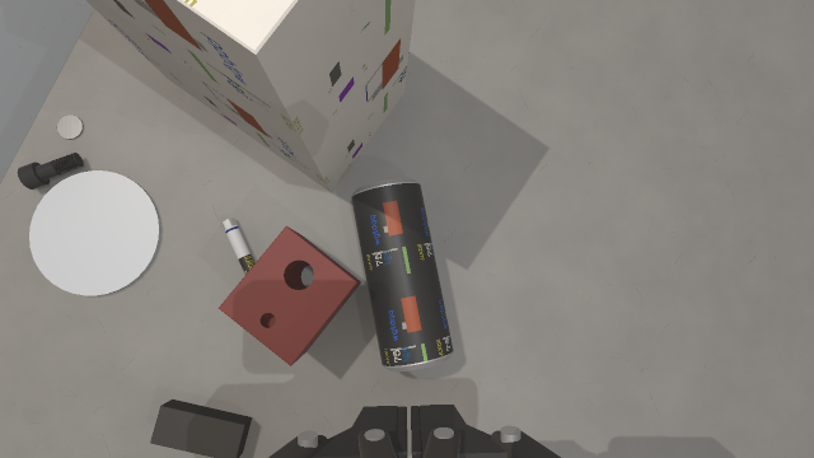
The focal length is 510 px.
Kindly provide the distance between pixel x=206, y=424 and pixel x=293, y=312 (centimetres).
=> 11.8
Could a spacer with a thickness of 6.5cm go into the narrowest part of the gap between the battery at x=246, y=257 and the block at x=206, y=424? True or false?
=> true
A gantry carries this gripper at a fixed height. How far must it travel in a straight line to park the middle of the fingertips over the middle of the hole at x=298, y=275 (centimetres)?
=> 7.4
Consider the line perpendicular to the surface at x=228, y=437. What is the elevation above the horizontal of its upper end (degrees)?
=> 90
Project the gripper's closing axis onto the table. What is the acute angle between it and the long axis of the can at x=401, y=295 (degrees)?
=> 80
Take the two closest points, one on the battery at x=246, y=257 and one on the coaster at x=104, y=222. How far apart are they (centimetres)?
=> 4.8
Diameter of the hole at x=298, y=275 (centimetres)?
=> 1.9
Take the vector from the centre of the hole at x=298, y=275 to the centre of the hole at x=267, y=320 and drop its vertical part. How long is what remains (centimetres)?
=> 3.5
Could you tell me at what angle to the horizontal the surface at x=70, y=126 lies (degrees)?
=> 0
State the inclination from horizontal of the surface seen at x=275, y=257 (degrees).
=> 0
